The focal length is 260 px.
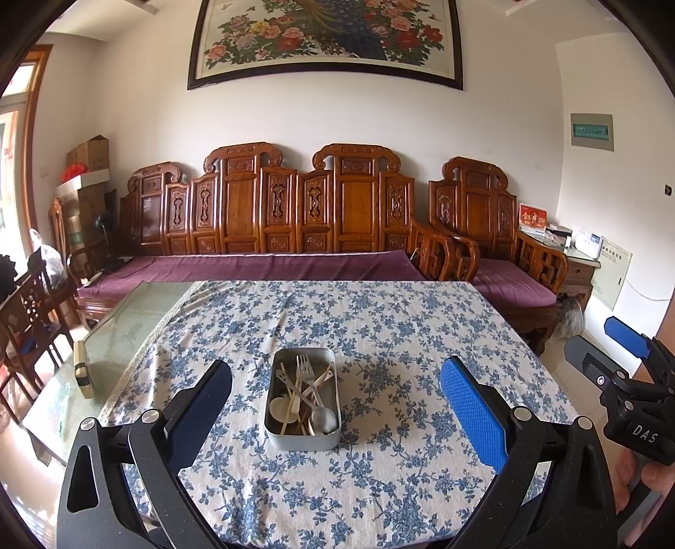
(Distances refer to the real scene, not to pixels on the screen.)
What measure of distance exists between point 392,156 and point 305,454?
150.5 cm

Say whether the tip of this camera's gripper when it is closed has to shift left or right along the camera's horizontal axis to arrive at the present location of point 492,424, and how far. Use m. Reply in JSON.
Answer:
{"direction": "right", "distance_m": 0.048}

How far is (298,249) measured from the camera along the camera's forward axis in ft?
4.96

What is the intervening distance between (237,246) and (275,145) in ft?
2.17

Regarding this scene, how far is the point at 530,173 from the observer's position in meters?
1.40

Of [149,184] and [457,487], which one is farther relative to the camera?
[149,184]

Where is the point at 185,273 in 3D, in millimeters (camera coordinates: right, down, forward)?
(-809, -76, 1220)

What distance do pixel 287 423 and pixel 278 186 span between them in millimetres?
1346

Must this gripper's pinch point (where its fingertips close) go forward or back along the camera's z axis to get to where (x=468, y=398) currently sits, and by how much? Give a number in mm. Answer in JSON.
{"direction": "back", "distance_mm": 50}

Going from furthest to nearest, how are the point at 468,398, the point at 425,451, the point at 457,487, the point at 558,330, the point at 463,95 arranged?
the point at 558,330 > the point at 463,95 > the point at 425,451 > the point at 457,487 > the point at 468,398

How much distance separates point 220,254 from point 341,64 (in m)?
1.40

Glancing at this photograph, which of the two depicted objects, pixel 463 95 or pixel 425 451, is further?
pixel 463 95

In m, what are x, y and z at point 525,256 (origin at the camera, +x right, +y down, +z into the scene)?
(1.248, -0.203, 1.388)

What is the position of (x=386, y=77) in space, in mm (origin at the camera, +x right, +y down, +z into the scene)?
(304, -1290, 1184)

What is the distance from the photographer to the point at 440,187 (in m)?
1.44

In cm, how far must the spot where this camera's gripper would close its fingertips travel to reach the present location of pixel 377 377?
42.7

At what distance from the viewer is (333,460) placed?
1.143 feet

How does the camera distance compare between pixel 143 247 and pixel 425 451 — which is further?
pixel 143 247

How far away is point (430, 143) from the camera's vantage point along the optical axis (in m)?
1.37

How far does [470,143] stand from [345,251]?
3.686ft

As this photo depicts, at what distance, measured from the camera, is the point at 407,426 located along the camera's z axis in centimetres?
40.7

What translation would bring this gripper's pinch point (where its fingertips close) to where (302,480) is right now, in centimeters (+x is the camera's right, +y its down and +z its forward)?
(-5.2, 25.8, 18.1)

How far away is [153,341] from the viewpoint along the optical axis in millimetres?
568

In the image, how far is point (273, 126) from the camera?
1320 mm

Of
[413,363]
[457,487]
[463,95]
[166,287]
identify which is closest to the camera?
[457,487]

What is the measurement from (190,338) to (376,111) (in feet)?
4.96

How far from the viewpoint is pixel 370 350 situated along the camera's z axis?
1.956ft
